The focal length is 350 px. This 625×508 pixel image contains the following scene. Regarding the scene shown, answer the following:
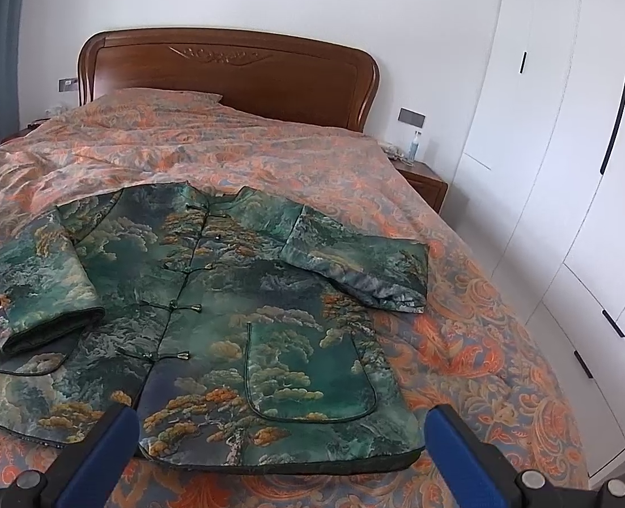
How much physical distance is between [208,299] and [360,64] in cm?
195.9

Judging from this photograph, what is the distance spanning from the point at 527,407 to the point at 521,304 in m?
1.346

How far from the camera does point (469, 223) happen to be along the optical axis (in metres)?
2.120

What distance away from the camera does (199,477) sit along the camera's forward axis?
0.265m

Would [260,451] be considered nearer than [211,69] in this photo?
Yes

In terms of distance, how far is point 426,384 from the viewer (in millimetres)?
435

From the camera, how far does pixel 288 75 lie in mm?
1896

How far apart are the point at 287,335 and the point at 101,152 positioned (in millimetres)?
995

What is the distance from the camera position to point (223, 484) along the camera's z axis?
0.887ft

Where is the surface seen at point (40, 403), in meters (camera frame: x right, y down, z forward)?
(-0.266, 0.139, 0.241)

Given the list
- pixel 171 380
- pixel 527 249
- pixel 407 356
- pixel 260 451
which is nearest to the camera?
pixel 260 451

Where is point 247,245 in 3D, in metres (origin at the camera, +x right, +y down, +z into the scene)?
(-0.112, -0.016, 0.602)

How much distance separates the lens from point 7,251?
0.403 metres

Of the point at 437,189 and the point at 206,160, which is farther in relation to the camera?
the point at 437,189

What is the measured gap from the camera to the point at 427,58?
1.973 m

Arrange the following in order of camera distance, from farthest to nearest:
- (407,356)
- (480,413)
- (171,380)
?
(407,356) > (480,413) > (171,380)

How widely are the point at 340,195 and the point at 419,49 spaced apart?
168.1 cm

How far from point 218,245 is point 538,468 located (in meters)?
0.601

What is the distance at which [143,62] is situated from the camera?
172.3 centimetres

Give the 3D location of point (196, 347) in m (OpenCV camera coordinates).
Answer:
(-0.129, 0.103, 0.365)

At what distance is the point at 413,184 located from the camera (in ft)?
6.386

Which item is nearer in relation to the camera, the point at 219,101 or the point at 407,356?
the point at 407,356

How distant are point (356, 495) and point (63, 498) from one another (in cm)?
30.4
